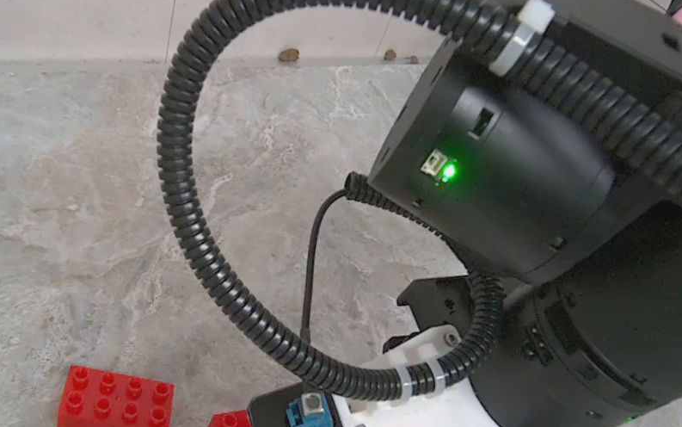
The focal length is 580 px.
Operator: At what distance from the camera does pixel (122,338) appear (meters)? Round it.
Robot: Maybe 0.35 meters.
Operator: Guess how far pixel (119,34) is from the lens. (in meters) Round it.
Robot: Somewhere near 0.57 meters.
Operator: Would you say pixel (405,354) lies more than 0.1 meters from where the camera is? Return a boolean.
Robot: true
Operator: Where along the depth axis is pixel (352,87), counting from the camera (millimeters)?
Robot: Somewhere near 685 millimeters.
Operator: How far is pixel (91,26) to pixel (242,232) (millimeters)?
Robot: Looks like 260 millimeters.
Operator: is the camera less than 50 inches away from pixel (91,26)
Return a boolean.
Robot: true
